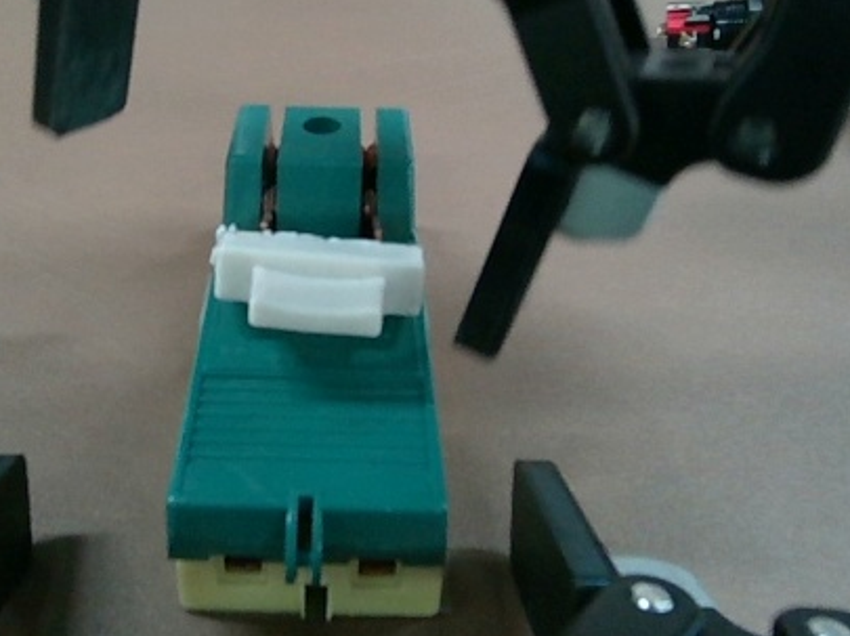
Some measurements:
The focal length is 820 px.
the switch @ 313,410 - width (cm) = 4.2
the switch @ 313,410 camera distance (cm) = 13.9
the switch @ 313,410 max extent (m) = 0.109
